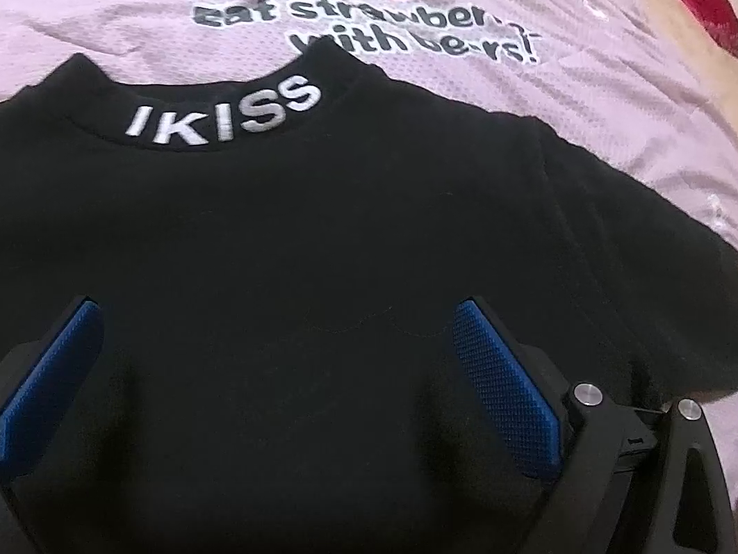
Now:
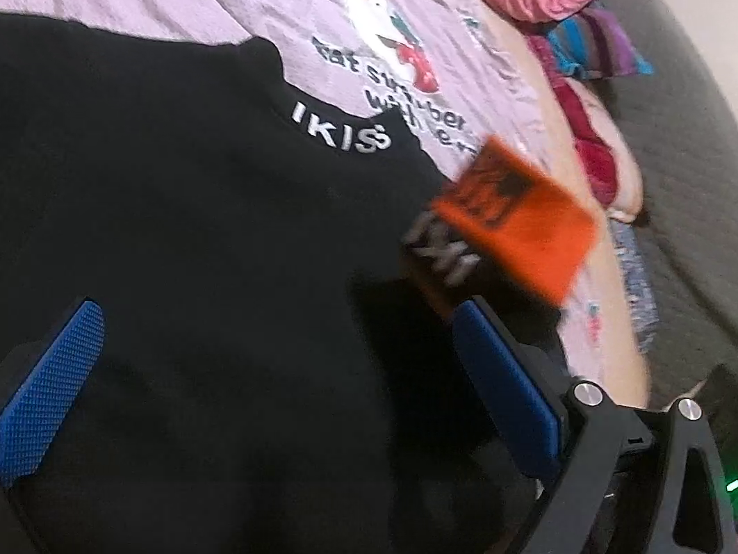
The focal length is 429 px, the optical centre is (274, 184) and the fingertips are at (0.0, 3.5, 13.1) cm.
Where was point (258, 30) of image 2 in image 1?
[100, 41]
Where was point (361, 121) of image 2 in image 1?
[252, 86]
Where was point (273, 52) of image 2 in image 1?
[87, 64]
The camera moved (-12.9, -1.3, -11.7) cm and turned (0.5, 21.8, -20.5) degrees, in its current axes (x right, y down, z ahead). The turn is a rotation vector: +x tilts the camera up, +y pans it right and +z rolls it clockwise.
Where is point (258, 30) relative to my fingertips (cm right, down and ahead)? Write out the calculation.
In image 1: (100, 41)
Lens distortion: large, but it mostly cancels out here
With the camera's turn undone = (100, 41) rotated by (-0.5, -21.8, 20.5) degrees = (-46, -87)
Parallax in x = -46 - 258 = -304 px
Pixels from centre = -46 - 274 = -320 px
Depth = (focal length * move right - pixels from centre * move ahead) / parallax = (429 * (-12.9) - (-320) * (-11.7)) / (-304) = (-5534.1 - 3744) / (-304) = -9278.1 / (-304) = 30.5 cm
Right of the camera ≈ -1.2 cm
Down from the camera ≈ -11.5 cm
From the fingertips = (right, down, depth) - fingertips = (-1.2, -11.5, 30.5) - (0.0, 3.5, 13.1) = (-1.2, -15.0, 17.4) cm
Between the fingers? no
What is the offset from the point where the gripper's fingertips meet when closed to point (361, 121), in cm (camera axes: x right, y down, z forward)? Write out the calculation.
In image 1: (252, 86)
Lens distortion: small
With the camera's turn undone = (252, 86) rotated by (-0.5, -21.8, 20.5) degrees = (121, 50)
Parallax in x = 121 - 361 = -240 px
Pixels from centre = 121 - 274 = -153 px
Depth = (focal length * move right - pixels from centre * move ahead) / parallax = (429 * (-12.9) - (-153) * (-11.7)) / (-240) = (-5534.1 - 1790.1) / (-240) = -7324.2 / (-240) = 30.5 cm
Right of the camera = (x - centre x) * depth / focal length = (361 - 274) * 30.5 / 429 = 6.2 cm
Down from the camera = (y - centre y) * depth / focal length = (121 - 184) * 30.5 / 429 = -4.5 cm
From the fingertips = (right, down, depth) - fingertips = (6.2, -4.5, 30.5) - (0.0, 3.5, 13.1) = (6.2, -8.0, 17.4) cm
Between the fingers? no
